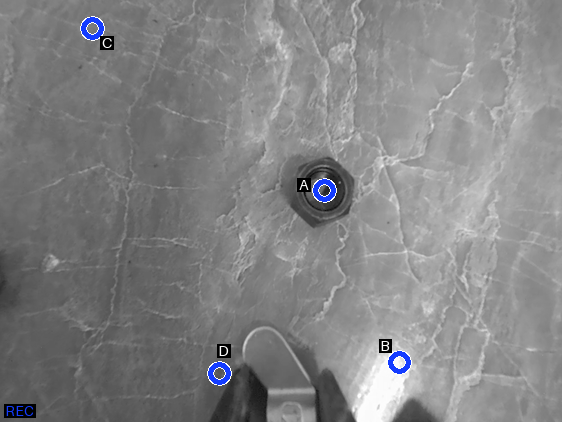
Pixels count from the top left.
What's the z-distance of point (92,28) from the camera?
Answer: 0.118 m
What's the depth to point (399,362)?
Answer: 0.101 m
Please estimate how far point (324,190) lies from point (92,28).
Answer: 0.112 m
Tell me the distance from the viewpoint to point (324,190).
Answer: 0.111 m
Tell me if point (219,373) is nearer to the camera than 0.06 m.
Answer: no
